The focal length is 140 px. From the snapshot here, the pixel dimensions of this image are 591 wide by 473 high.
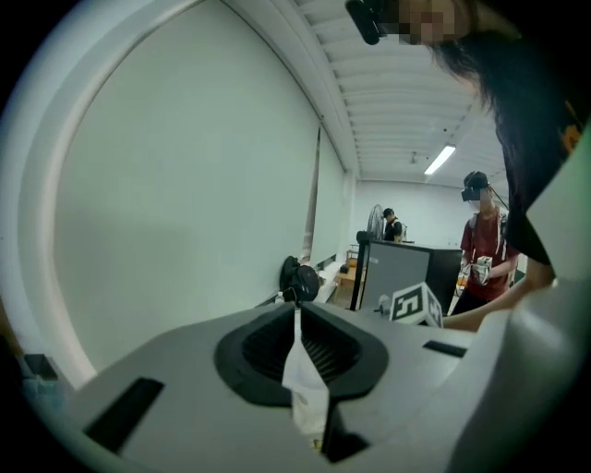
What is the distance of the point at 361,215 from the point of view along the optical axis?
142.09 inches

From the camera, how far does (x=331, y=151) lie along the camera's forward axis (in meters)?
2.001

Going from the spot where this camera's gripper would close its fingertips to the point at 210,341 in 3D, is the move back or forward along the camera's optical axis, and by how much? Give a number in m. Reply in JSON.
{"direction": "back", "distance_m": 0.060}

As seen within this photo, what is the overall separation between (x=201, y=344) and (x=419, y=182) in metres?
4.640

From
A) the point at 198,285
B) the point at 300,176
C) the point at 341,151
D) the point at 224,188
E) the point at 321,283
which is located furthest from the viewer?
the point at 341,151

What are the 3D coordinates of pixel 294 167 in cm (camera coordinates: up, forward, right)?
(59.7, 115.7, -2.4)

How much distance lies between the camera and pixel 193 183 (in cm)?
46.8

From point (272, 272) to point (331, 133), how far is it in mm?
2101

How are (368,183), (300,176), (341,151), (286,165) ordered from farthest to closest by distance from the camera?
(368,183)
(341,151)
(300,176)
(286,165)

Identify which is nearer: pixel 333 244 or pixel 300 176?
pixel 300 176

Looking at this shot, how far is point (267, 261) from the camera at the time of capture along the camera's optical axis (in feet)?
3.293

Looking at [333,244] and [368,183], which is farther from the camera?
[368,183]

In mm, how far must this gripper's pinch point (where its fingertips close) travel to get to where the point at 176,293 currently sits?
634

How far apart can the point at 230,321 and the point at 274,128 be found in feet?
3.723

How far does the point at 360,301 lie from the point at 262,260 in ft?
2.308

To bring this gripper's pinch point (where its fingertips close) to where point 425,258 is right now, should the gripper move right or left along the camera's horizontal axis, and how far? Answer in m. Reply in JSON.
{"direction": "right", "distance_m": 0.479}

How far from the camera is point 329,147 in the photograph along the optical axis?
1905mm

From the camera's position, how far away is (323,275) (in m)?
2.196

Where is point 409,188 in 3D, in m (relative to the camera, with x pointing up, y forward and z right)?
(1.265, 3.090, 3.087)

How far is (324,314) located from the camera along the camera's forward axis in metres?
0.083

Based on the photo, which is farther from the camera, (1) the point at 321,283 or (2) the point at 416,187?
(2) the point at 416,187

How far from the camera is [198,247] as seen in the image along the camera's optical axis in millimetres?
529

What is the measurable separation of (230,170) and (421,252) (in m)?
0.930

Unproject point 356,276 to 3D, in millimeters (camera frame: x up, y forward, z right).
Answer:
(-319, 989, 459)

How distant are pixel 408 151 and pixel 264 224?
10.563 ft

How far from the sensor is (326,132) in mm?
1748

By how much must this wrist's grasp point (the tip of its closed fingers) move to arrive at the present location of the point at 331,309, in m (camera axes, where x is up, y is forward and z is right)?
(0.000, -0.020, 0.017)
